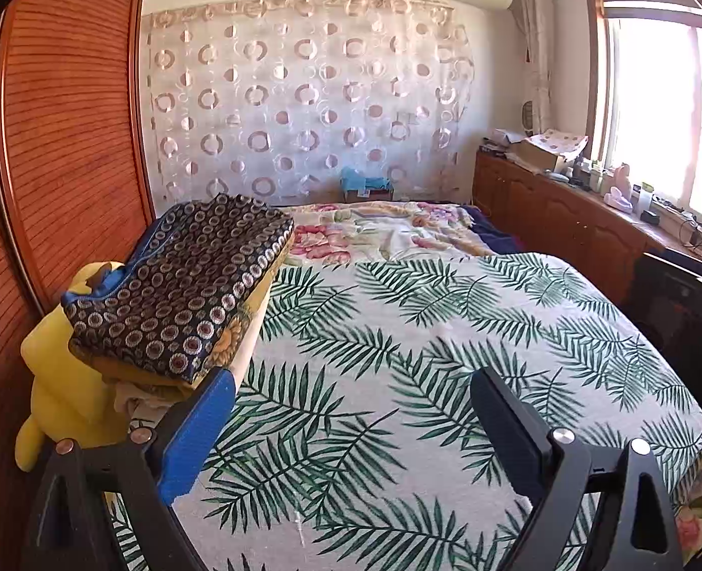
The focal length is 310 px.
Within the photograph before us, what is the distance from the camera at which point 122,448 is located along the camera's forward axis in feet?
0.192

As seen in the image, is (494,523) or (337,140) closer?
(494,523)

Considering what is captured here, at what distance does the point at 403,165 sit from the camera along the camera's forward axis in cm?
197.2

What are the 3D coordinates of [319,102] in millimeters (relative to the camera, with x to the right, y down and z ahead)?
(-198, -1138, 1691)

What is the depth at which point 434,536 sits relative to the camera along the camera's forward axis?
15.4 cm

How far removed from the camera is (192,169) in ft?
5.757

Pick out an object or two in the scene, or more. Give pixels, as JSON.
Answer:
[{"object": "yellow plush toy", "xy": [63, 378]}]

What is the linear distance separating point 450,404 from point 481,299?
176mm

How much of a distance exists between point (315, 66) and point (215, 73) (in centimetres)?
62.6

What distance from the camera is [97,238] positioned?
0.668m

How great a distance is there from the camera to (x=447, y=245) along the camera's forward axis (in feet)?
3.643

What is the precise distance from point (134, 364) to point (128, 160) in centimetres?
99.5

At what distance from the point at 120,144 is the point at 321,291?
0.946 meters

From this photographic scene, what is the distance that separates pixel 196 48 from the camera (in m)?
1.331

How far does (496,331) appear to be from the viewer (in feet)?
1.073

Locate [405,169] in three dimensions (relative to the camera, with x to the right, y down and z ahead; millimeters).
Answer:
(369, -787, 1989)

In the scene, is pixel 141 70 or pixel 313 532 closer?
pixel 313 532

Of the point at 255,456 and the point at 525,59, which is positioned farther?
the point at 525,59
